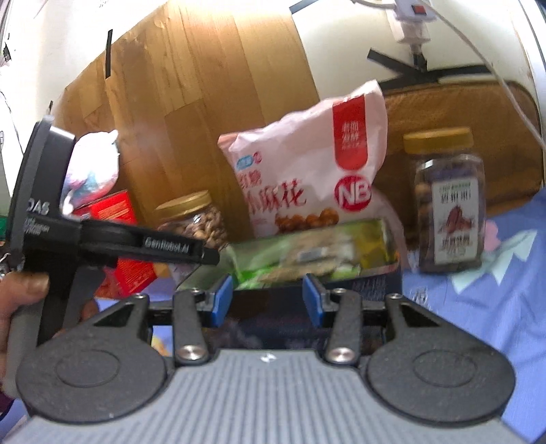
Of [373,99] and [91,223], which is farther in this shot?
[373,99]

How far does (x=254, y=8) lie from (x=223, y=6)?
2.18 inches

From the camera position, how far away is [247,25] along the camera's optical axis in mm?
311

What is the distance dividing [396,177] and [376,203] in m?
0.064

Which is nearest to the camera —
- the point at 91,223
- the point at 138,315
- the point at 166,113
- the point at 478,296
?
the point at 138,315

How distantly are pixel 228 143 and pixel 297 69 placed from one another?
0.154 m

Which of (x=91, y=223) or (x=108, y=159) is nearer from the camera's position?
(x=91, y=223)

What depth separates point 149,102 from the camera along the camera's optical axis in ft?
1.334

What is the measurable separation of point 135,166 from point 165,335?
1.134 ft

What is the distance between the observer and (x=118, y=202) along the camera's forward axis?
43.0 cm

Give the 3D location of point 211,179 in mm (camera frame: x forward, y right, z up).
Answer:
(426, -96, 71)

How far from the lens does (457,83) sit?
24.5 centimetres

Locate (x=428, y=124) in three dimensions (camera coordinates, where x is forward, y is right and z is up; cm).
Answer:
(27.7, 22.0, 13.1)

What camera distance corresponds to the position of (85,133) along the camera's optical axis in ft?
1.571

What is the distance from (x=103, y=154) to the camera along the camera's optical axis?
1.315ft

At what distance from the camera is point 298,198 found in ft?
0.997

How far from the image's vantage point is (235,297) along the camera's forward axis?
20.2 cm

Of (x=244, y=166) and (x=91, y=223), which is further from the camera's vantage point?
(x=244, y=166)

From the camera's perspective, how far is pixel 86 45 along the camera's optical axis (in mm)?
407

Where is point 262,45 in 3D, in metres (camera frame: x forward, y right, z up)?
(0.320, -0.007, 0.267)

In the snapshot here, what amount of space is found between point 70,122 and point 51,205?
2.007 ft

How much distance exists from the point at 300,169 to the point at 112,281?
0.399 meters

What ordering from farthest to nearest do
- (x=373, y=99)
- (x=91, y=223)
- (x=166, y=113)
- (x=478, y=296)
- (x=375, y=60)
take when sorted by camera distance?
1. (x=166, y=113)
2. (x=375, y=60)
3. (x=373, y=99)
4. (x=478, y=296)
5. (x=91, y=223)
